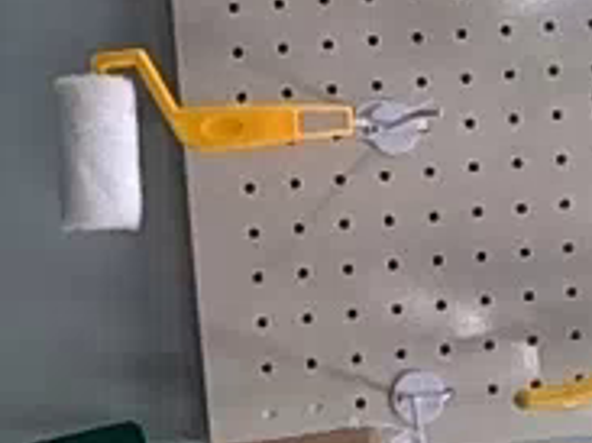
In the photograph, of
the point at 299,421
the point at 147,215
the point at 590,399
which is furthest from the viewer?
the point at 147,215

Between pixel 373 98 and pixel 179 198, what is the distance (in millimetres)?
149

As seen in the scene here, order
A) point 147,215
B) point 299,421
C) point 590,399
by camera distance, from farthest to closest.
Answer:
1. point 147,215
2. point 299,421
3. point 590,399

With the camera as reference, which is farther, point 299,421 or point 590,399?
point 299,421

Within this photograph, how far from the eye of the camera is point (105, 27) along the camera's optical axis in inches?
19.11

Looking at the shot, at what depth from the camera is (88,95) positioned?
0.358 metres

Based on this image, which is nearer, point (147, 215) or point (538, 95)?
point (538, 95)

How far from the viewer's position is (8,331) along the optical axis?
488 mm

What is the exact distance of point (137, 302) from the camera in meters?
0.488

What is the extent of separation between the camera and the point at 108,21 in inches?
19.11

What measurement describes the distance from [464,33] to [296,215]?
0.526 feet

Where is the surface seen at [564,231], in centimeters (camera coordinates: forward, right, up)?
(44.9, 17.5, -0.6)

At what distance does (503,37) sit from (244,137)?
195 mm

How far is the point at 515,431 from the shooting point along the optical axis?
1.475ft

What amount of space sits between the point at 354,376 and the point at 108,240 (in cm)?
19.2

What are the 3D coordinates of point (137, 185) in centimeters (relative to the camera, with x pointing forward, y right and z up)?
(37.5, -8.4, 1.9)

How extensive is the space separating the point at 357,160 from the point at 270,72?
0.079m

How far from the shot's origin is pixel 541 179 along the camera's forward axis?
0.449 m

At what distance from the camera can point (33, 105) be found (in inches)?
19.18

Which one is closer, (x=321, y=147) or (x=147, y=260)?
(x=321, y=147)

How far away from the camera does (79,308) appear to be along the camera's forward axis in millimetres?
488

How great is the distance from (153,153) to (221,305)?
0.118 metres

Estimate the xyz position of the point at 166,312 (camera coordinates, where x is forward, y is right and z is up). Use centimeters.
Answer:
(48.7, -8.9, -6.3)
